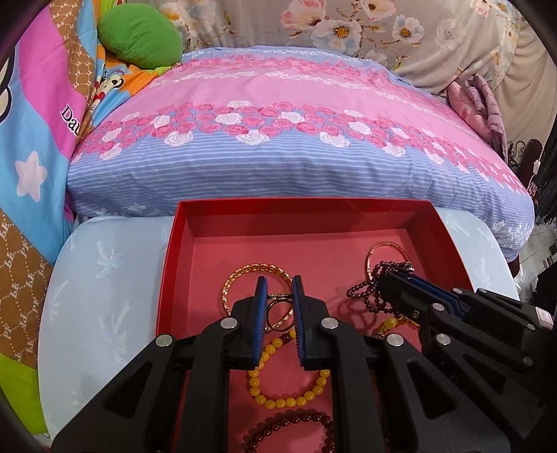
- Which sits further from the lens, the spot at pixel column 273, row 138 or the spot at pixel column 226, row 342?
= spot at pixel column 273, row 138
- Quick one: depth of the spot at pixel column 217, row 220? Use cm. Just the number.
= 17.5
- Which is farther out, the spot at pixel column 110, row 213 or the spot at pixel column 379, row 276?
= spot at pixel column 110, row 213
- Please compute the straight-line distance between the spot at pixel column 110, row 213 and the spot at pixel column 217, row 220. Use cm. Just the number.
= 19.3
- What's the z-distance of the spot at pixel column 103, row 252 from the camera? Use cm. Just the number.
= 17.2
- What's the range from the camera to the spot at pixel column 264, row 205? Use cm. Just the number.
= 16.9
